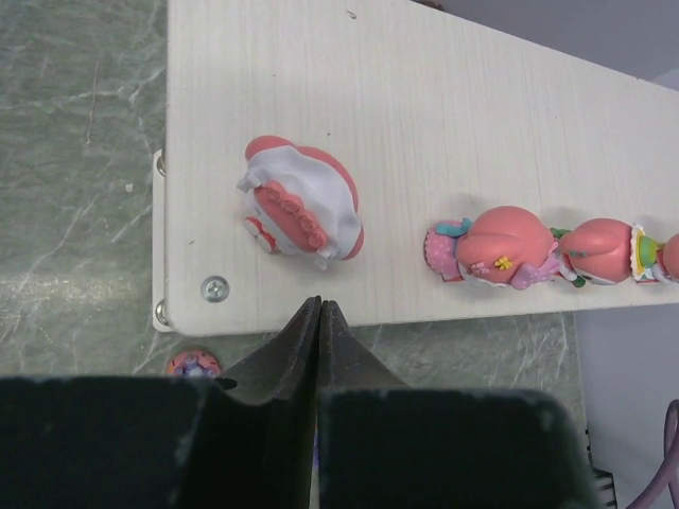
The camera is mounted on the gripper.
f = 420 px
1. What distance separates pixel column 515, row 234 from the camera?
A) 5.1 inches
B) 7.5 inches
B)
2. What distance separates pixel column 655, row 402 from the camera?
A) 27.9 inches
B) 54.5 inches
A)
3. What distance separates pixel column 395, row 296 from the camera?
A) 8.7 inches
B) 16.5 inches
A)
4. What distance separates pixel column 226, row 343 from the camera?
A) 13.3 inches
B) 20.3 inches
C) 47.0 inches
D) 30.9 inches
B)
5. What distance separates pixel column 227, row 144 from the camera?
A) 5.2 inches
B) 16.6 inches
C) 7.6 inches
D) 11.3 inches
C)
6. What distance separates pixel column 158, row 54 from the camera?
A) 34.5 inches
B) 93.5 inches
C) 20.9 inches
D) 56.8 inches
C)
